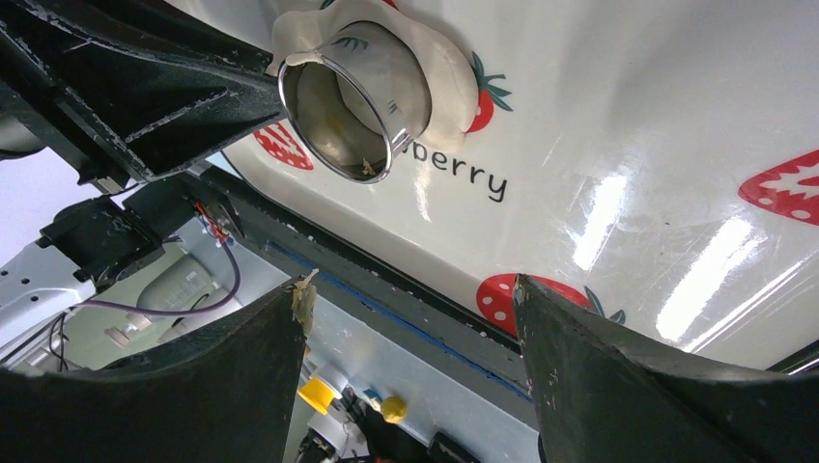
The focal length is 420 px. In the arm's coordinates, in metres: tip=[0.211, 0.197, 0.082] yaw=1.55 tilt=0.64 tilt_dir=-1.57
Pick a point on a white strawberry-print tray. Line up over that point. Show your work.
White strawberry-print tray: at (627, 187)
Where the gripper would land: (505, 173)
Gap right in the picture ~ 0.048 m
Gap up in the picture ~ 0.019 m (measured parallel to the ground, though from here the point appears below the landing spot)
Picture right, in the arm's axes = (cos(yaw), sin(yaw)) = (cos(1.55), sin(1.55)) = (0.021, 1.000)
Picture up, in the arm's axes = (-sin(yaw), cos(yaw)) = (-1.000, 0.021)
Move = gap right * picture right + gap up * picture up = 0.048 * (0.021, 1.000) + 0.019 * (-1.000, 0.021) = (-0.018, 0.048) m
Goal = tip + move = (0.211, 0.197) + (-0.018, 0.048) = (0.193, 0.245) m
Distance to move = sqrt((-0.018)**2 + 0.048**2) = 0.051 m
Lined up before moving (within 0.02 m)? 0.051 >= 0.02, so no
